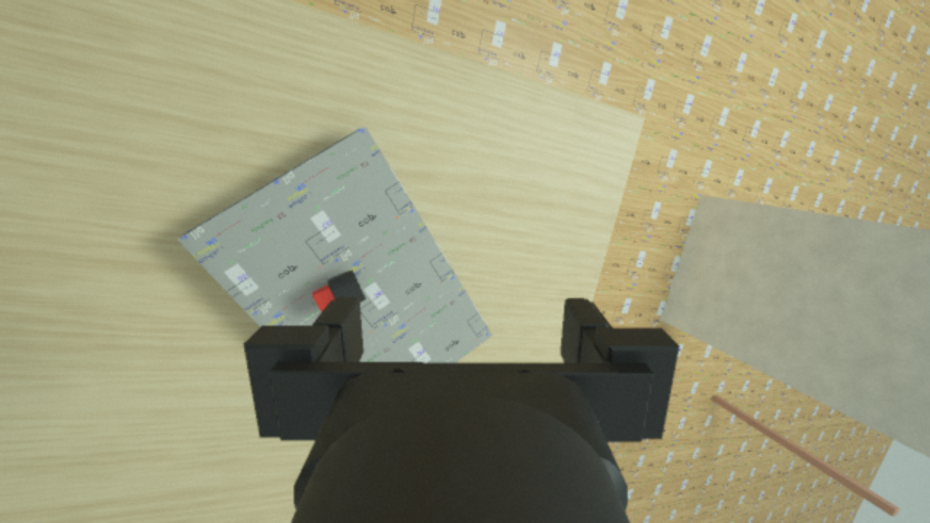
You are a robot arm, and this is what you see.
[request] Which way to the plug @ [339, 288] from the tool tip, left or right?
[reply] Left.
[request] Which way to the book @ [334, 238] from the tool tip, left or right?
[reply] Left.
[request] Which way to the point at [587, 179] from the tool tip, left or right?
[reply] Right.
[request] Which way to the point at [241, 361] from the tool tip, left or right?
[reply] Left.
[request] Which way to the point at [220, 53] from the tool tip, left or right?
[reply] Left.
